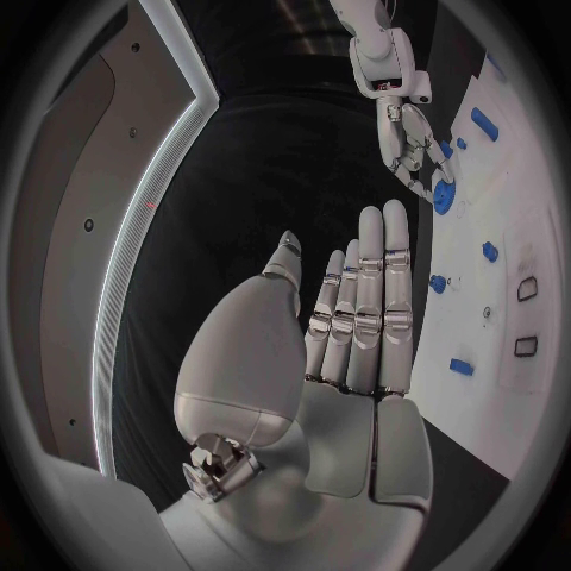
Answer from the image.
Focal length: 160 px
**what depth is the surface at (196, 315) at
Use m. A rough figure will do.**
0.67 meters

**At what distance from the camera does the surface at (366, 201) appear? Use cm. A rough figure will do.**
57 centimeters

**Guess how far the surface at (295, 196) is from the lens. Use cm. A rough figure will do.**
64 centimeters

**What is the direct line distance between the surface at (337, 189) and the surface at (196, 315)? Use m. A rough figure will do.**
0.75 meters

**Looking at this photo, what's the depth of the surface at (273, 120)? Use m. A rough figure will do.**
0.75 meters

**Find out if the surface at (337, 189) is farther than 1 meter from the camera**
no

